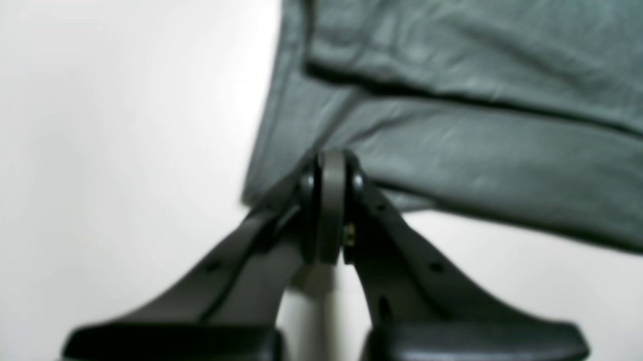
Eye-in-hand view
Query: Is the point at (129, 285) farther from the camera than the point at (539, 278), or is it the other way around?
Result: the point at (539, 278)
Query: Which object has the greater depth, the point at (497, 270) or the point at (138, 271)?
Result: the point at (497, 270)
Query: farther from camera: the point at (10, 203) than the point at (633, 289)?
Result: nope
